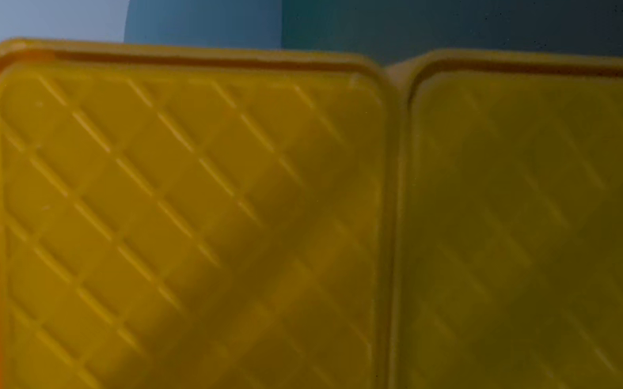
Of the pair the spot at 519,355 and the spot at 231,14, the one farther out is the spot at 231,14.
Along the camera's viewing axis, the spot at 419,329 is 10.4 cm out.
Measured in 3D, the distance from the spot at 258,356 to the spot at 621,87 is 7.8 cm.
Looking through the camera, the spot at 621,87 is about 11.2 cm away.
